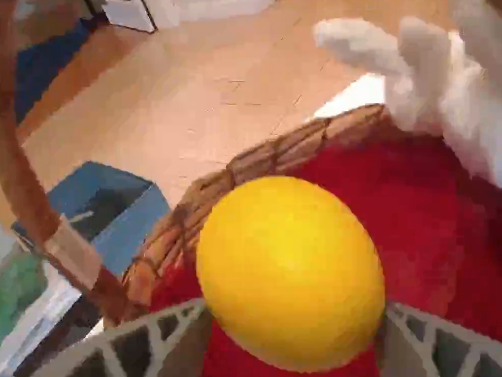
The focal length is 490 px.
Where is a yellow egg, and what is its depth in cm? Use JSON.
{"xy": [291, 272], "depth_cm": 10.3}
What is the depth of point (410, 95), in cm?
24.0
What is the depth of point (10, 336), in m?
1.088
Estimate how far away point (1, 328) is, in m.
1.101
